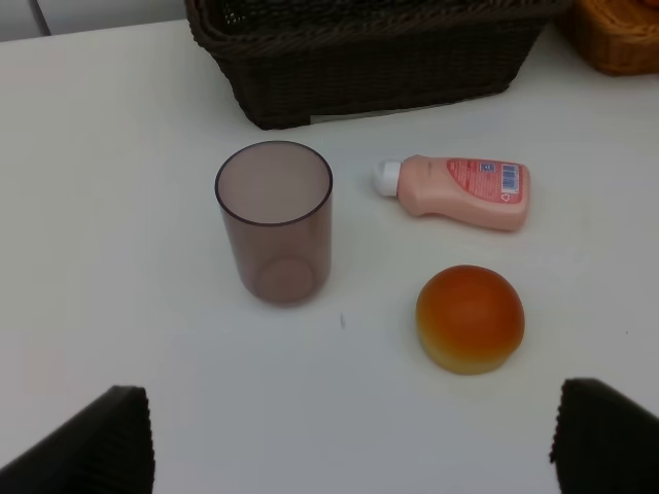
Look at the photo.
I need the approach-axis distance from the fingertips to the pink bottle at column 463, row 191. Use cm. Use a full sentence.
The gripper's remaining advance to be level with the pink bottle at column 463, row 191 is 32.8 cm.
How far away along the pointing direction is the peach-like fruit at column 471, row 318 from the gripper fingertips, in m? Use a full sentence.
Along where the gripper points, the separation between its tips and the peach-like fruit at column 471, row 318 is 0.226 m.
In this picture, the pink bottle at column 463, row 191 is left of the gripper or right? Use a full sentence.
Relative to the gripper, the pink bottle at column 463, row 191 is on the right.
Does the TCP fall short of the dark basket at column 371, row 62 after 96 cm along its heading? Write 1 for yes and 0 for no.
0
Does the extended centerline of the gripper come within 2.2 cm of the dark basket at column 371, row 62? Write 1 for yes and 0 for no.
0
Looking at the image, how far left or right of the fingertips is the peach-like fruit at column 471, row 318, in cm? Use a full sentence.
The left/right gap between the gripper fingers and the peach-like fruit at column 471, row 318 measures 8.0 cm right.
